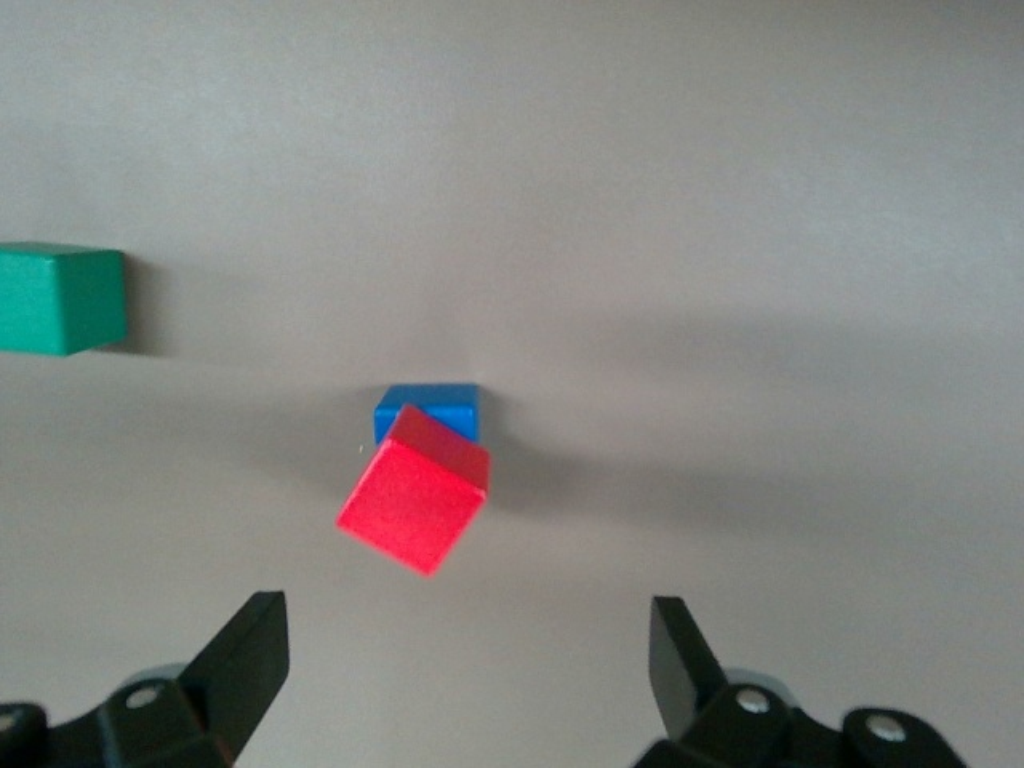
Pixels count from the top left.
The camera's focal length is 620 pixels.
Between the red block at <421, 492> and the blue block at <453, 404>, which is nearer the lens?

red block

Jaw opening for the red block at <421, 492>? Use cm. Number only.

5.0

